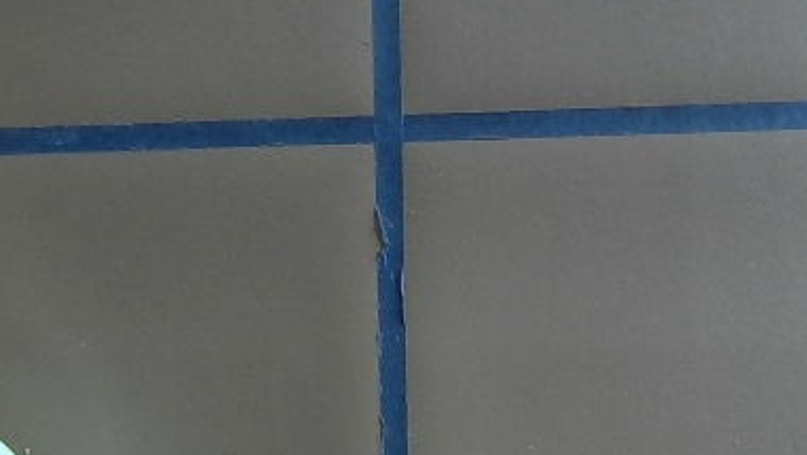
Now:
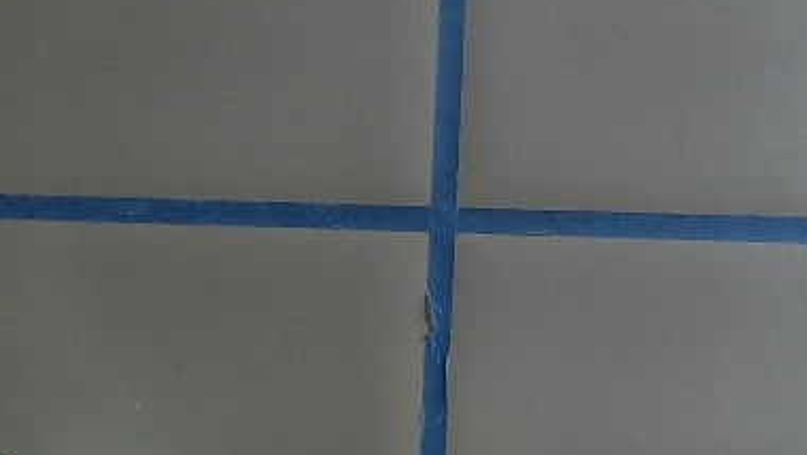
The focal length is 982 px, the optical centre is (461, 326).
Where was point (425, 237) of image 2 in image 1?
[371, 148]
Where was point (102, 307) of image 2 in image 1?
[38, 243]
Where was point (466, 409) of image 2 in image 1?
[424, 327]
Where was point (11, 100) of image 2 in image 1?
out of view
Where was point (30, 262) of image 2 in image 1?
out of view
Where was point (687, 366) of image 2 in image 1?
[653, 268]
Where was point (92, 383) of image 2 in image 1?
[34, 324]
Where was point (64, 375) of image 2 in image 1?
[4, 317]
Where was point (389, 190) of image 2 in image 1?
[329, 100]
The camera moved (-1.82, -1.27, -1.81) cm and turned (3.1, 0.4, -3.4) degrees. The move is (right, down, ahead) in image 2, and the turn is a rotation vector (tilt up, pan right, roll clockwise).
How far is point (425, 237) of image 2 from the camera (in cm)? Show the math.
Same point in image 1: (371, 148)
Lens distortion: small
Without the rotation = (371, 148) rotated by (-3.1, -0.4, 3.4) degrees = (374, 197)
Disparity in x = 374 − 425 = -51 px
Pixels from centre = 374 − 461 = -87 px
Depth = (focal length × move right − pixels from centre × move ahead) ÷ disparity = (982 × (-1.82) − (-87) × (-1.81)) ÷ (-51) = (-1787.24 − 157.47) ÷ (-51) = -1944.71 ÷ (-51) = 38.1 cm
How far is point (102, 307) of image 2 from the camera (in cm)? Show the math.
Same point in image 1: (38, 243)
Lens distortion: small
Without the rotation = (38, 243) rotated by (-3.1, -0.4, 3.4) degrees = (36, 271)
Disparity in x = 36 − 102 = -66 px
Pixels from centre = 36 − 461 = -425 px
Depth = (focal length × move right − pixels from centre × move ahead) ÷ disparity = (982 × (-1.82) − (-425) × (-1.81)) ÷ (-66) = (-1787.24 − 769.25) ÷ (-66) = -2556.49 ÷ (-66) = 38.7 cm
